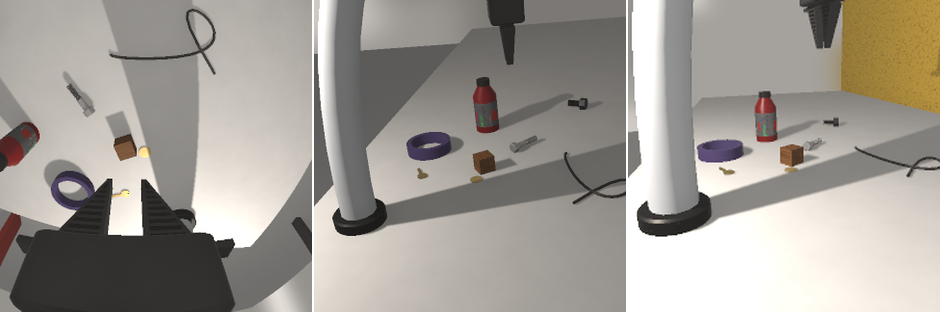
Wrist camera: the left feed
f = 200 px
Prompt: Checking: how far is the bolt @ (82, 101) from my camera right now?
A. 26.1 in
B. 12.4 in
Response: B

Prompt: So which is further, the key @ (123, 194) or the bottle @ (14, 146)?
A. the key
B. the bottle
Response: A

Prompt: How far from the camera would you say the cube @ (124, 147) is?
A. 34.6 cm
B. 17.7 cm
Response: A

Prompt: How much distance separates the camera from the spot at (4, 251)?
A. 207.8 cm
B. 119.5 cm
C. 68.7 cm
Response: B

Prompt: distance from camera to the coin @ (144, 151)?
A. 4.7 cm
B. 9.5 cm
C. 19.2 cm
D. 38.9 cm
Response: D

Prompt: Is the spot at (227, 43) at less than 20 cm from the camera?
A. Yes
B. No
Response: B

